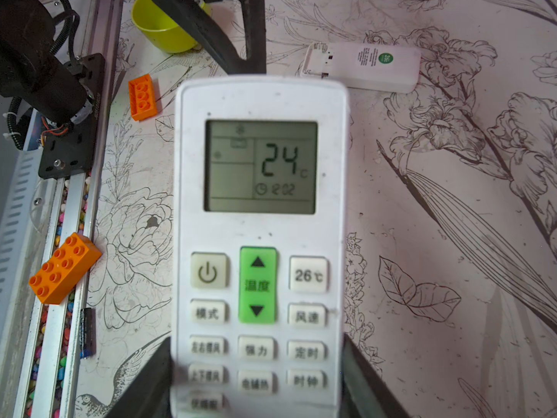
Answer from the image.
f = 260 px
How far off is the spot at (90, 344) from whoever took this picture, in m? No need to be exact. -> 0.24 meters.
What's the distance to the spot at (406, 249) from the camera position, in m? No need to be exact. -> The depth is 0.25 meters.
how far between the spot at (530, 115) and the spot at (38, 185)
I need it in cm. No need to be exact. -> It comes to 57 centimeters.
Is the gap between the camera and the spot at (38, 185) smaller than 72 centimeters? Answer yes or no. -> Yes
